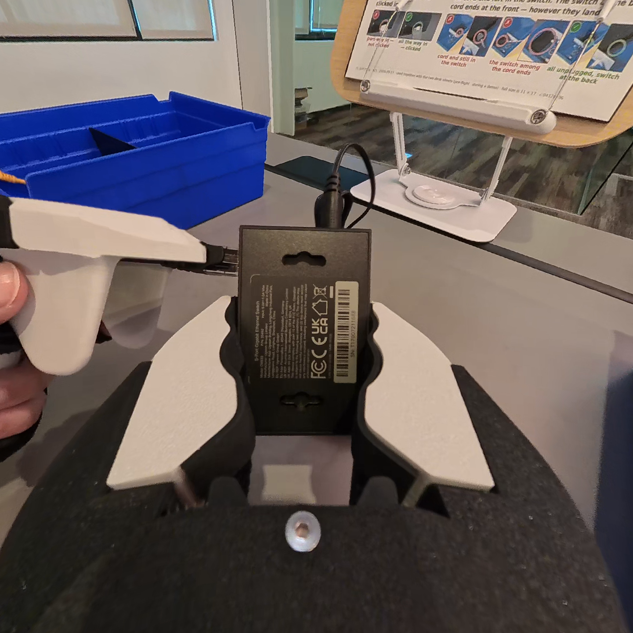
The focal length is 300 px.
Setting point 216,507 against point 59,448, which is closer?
point 216,507

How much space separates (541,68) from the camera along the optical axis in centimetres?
29.6

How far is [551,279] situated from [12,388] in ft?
1.530

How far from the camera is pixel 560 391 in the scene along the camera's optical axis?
0.790ft

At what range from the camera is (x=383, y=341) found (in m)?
0.100

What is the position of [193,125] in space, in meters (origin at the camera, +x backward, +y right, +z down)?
(-0.472, -0.195, -0.302)

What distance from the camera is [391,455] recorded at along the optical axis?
0.213ft

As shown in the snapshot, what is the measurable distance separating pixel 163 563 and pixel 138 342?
0.127 m

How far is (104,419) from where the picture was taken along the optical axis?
0.068 metres

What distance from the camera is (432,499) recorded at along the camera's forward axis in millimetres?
60

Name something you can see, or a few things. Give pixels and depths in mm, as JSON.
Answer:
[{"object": "white stand", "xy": [437, 202], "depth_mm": 460}, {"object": "grey table", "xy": [506, 317], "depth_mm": 301}, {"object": "black ethernet switch", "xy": [303, 328], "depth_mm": 115}, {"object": "blue divided bin", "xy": [124, 156], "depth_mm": 271}, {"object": "instruction sheet", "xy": [498, 38], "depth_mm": 308}]

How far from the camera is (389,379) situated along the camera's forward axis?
0.085 meters

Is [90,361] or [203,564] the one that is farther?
[90,361]

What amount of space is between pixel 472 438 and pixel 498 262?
0.366m

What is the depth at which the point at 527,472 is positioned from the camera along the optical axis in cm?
6.3

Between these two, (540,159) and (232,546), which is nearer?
(232,546)

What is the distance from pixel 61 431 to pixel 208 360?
180mm

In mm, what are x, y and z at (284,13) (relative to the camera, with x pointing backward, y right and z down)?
(-2789, -303, -2761)
